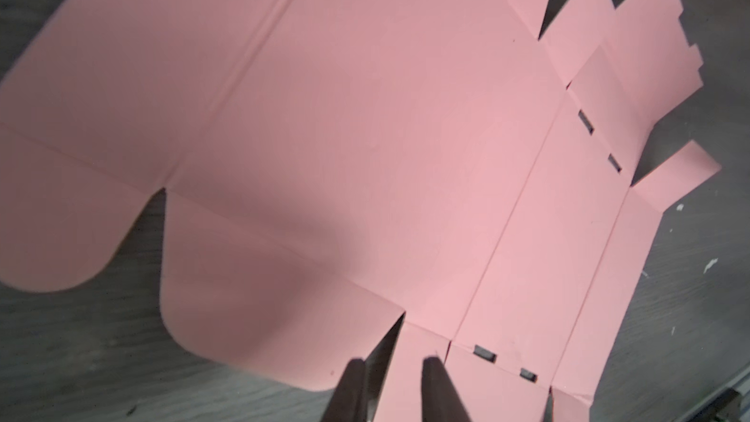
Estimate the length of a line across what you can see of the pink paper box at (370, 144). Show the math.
True size ≈ 33.3 cm
Endpoints: (53, 15), (645, 256)
Apparent size = √((645 − 53)² + (256 − 15)²) = 639 px
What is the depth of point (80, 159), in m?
0.083
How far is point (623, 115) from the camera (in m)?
0.210
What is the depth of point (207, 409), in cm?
11.1
